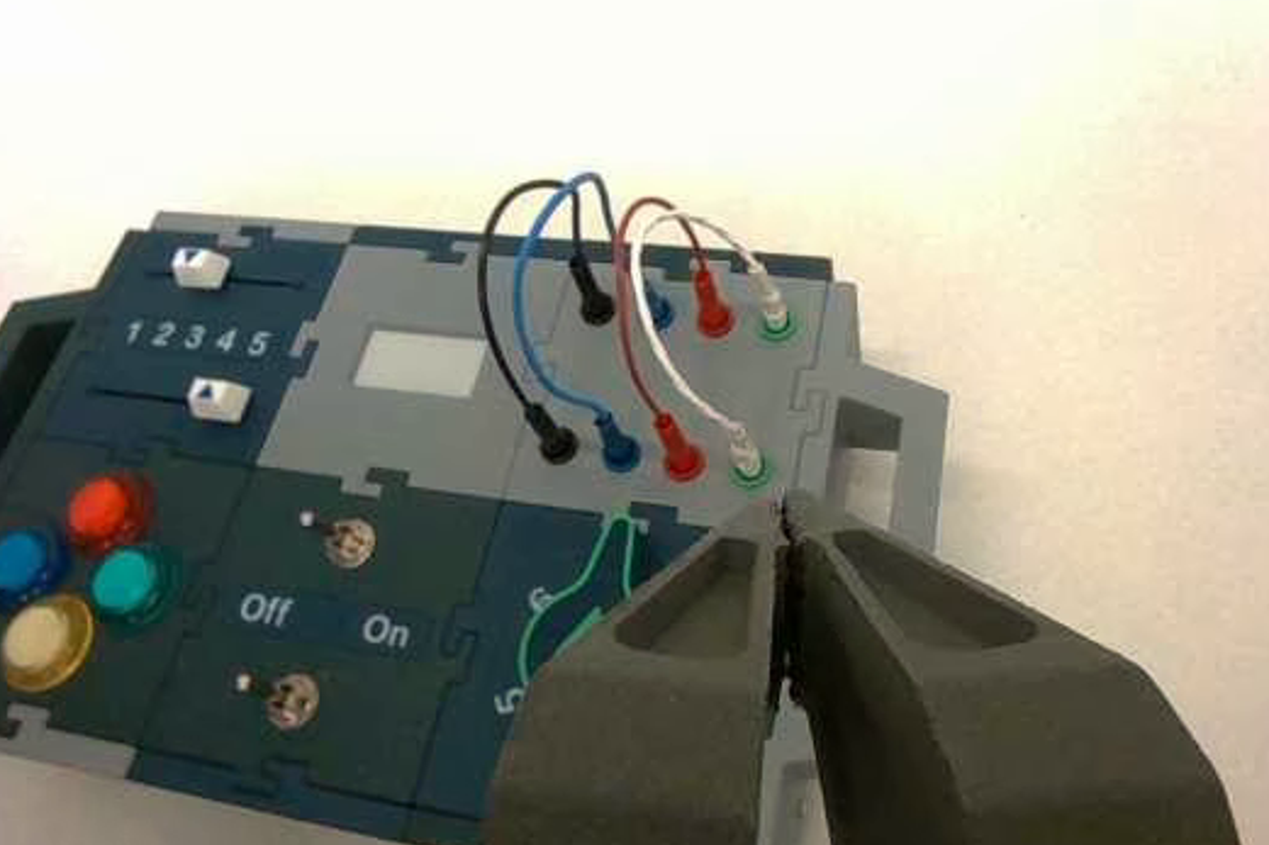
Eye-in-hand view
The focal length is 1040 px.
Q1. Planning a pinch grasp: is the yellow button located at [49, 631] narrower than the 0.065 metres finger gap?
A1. Yes.

